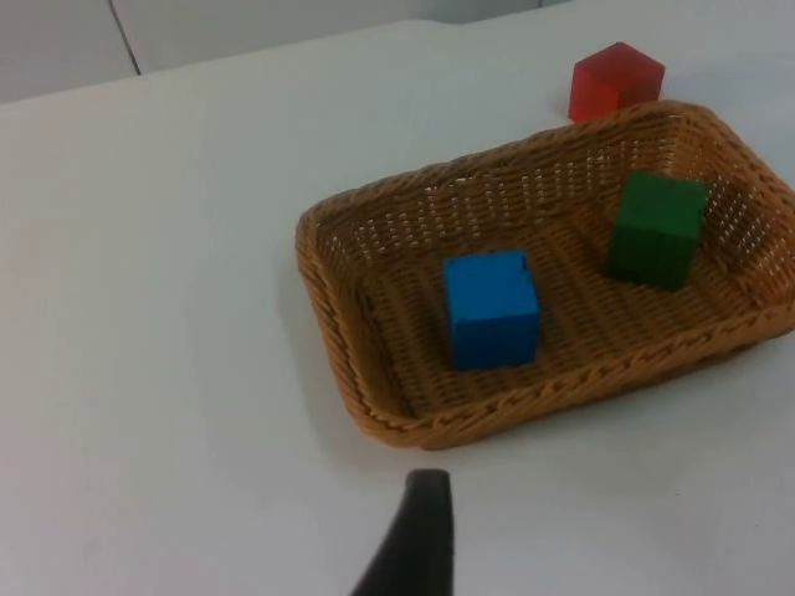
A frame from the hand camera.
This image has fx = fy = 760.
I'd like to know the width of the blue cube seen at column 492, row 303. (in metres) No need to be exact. about 0.05 m
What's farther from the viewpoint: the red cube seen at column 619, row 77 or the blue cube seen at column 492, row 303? the red cube
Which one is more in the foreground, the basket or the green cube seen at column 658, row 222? the green cube
